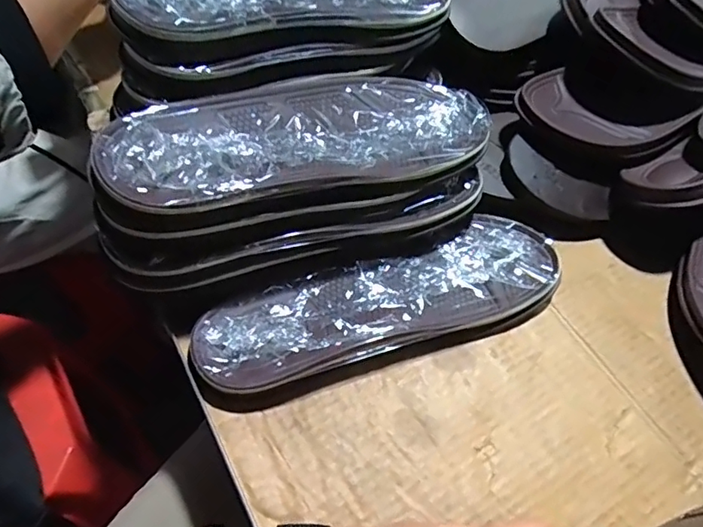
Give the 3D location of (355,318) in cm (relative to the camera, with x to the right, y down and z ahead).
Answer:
(0.3, 3.8, 35.5)

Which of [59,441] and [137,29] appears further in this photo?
[59,441]

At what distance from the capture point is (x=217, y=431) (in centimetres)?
31.9

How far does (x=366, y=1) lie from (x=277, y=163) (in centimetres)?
18.1

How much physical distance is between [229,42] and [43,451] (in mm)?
508

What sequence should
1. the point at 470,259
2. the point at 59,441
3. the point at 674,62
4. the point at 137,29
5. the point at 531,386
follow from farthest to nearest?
1. the point at 59,441
2. the point at 674,62
3. the point at 470,259
4. the point at 531,386
5. the point at 137,29

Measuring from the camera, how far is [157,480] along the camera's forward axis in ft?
1.353

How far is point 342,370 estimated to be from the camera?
0.353 m

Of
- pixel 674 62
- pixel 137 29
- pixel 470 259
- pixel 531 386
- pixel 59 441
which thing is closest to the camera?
pixel 137 29

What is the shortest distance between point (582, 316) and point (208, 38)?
0.326 m

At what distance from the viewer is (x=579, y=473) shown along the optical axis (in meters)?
0.326

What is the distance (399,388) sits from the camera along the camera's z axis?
13.72 inches

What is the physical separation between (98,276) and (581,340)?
0.710 meters

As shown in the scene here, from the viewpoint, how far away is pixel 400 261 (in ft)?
1.266

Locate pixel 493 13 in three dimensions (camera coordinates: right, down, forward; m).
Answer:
(0.130, -0.228, 0.478)

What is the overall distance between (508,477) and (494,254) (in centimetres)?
15.8

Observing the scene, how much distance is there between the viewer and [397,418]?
33.8 centimetres

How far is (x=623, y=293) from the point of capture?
1.350 feet

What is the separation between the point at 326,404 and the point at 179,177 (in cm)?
17.0

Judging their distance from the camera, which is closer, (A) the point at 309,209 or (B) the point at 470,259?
(A) the point at 309,209

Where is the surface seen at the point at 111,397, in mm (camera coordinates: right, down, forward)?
(-440, 247, 959)

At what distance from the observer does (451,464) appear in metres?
0.322

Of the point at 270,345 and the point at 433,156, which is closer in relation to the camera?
the point at 270,345
